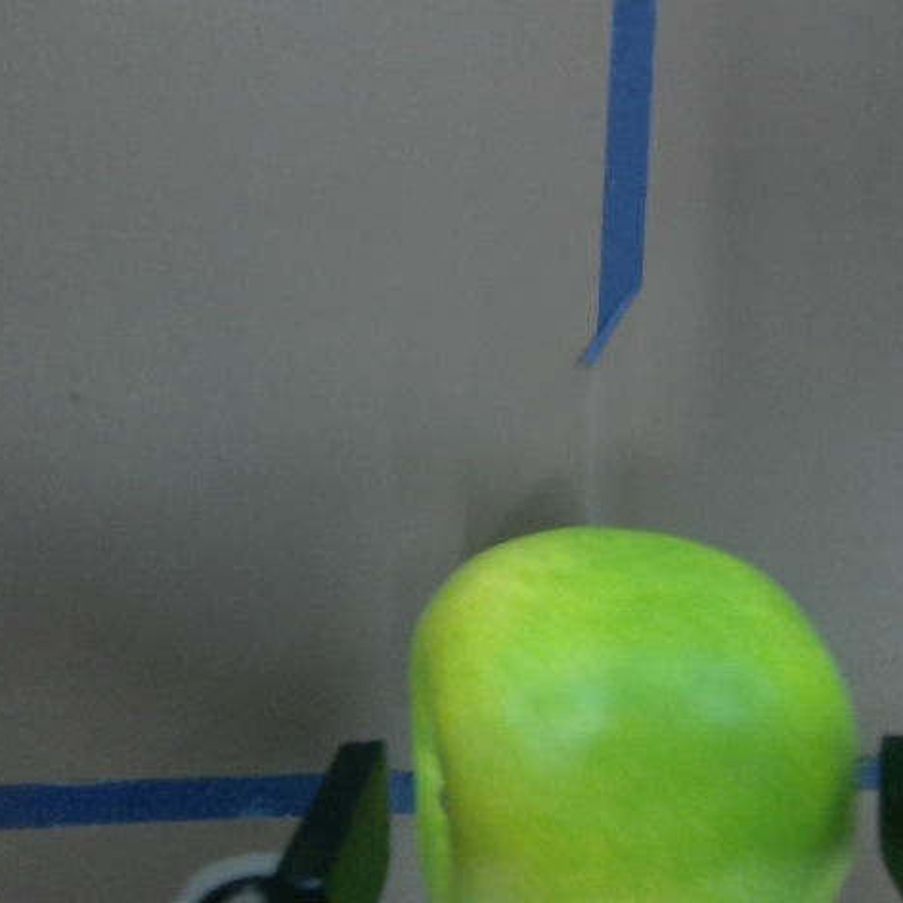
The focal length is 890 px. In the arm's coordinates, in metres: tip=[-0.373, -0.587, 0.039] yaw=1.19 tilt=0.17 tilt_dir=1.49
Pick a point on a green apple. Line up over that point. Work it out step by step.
Green apple: at (638, 729)
Going straight down, the gripper lands at: (628, 765)
Offset right in the image ≈ 0.001 m
Offset up in the image ≈ 0.007 m
Image right, in the arm's axes = (cos(yaw), sin(yaw)) = (cos(1.19), sin(1.19)) = (0.372, 0.928)
Image up, in the arm's axes = (-sin(yaw), cos(yaw)) = (-0.928, 0.372)
Move = offset right × image right + offset up × image up = 0.001 × (0.372, 0.928) + 0.007 × (-0.928, 0.372) = (-0.006, 0.004) m
Target = tip + move = (-0.373, -0.587) + (-0.006, 0.004) = (-0.379, -0.583) m
Distance to move = √((-0.006)² + 0.004²) = 0.007 m
Lined up before the move (within 0.02 m)? 0.007 < 0.02, so yes
